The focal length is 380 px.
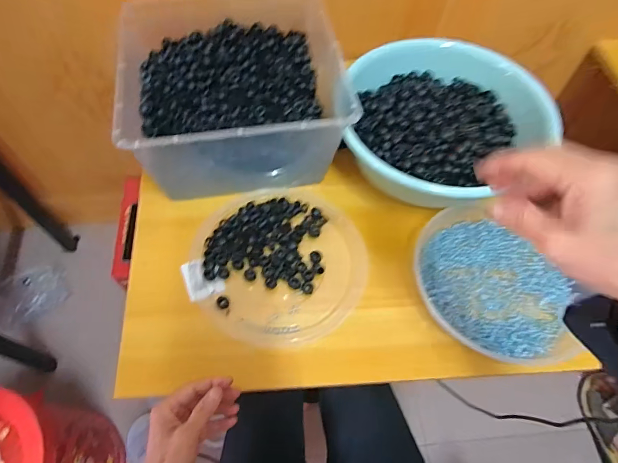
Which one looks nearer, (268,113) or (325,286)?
(325,286)

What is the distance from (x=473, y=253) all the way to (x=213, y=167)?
0.378 meters

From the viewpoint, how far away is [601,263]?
0.236 m

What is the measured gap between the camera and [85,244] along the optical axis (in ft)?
3.567

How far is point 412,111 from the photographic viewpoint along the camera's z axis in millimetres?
591

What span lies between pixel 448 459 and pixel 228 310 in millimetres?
703

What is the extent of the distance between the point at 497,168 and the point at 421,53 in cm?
42.0

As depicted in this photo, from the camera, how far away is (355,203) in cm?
59.1

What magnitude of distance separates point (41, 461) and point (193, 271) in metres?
0.359

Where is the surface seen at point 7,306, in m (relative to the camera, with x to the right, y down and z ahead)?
(-0.798, 0.198, 0.918)

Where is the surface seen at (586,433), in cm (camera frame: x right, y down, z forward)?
(62.1, 46.0, 87.2)

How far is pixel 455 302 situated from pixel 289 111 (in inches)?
14.82

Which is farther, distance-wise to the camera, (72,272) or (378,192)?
(72,272)

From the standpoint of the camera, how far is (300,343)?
467 mm

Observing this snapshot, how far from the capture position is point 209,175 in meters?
0.528

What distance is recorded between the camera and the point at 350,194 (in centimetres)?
59.7

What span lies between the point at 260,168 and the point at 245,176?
0.025 m

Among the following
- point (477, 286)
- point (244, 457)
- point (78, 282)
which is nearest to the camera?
point (244, 457)

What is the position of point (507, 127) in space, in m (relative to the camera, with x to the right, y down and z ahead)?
(0.297, -0.153, 0.622)

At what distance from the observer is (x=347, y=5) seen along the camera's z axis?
0.675m

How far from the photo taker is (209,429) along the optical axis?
14.73 inches

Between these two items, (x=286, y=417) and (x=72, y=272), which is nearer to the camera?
(x=286, y=417)

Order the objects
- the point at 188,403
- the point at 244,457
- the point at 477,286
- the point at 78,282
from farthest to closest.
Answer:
the point at 78,282 → the point at 477,286 → the point at 244,457 → the point at 188,403
